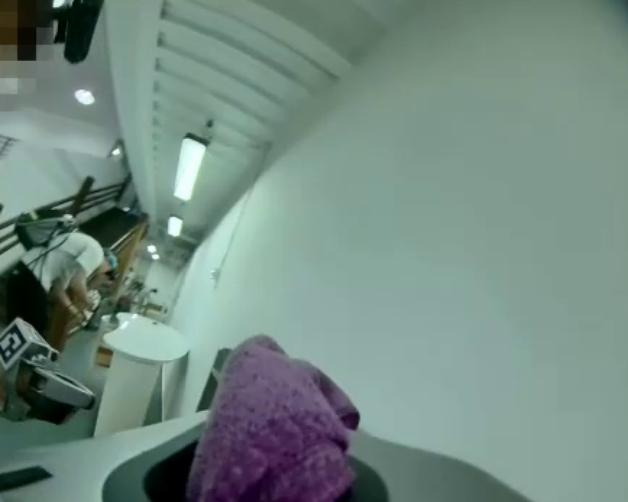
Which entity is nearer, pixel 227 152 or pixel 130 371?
pixel 130 371

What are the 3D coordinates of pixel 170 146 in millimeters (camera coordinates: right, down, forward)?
(-1461, -1209, 1980)

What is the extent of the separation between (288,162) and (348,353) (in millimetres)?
1083

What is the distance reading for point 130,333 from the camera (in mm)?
949

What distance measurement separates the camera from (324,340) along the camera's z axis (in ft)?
1.368

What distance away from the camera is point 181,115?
1604 mm

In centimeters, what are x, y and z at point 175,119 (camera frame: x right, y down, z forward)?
(-116.3, -127.8, 164.9)

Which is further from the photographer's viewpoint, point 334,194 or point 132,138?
point 132,138

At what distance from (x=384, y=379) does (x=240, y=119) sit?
6.487 ft

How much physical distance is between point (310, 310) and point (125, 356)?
0.919 meters

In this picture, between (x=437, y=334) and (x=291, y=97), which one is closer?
(x=437, y=334)

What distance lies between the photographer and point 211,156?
2098 mm

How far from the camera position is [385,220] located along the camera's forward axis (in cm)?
45.7

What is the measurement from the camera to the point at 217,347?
2.761 ft

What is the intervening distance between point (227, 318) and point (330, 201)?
26.73 inches

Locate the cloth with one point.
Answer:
(275, 441)

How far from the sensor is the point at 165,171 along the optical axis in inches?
94.36

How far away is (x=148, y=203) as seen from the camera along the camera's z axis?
2887 millimetres
